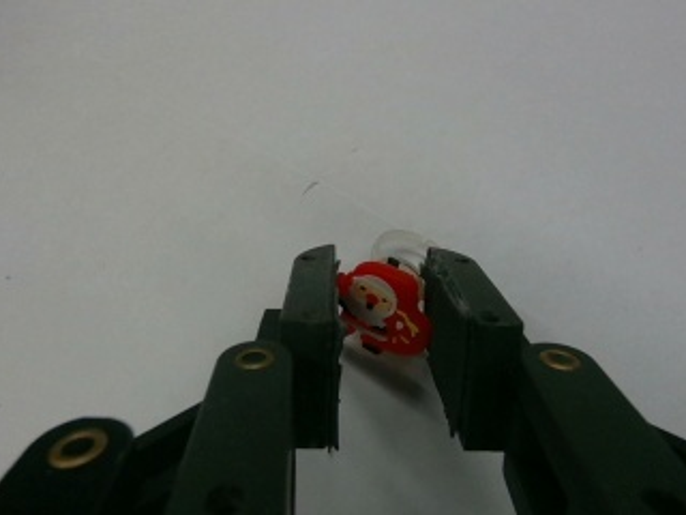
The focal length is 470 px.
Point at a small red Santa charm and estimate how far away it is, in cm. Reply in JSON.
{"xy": [378, 288], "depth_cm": 8.6}
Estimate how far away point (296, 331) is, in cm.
6.9
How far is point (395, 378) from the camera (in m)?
0.107
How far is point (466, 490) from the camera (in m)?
0.097
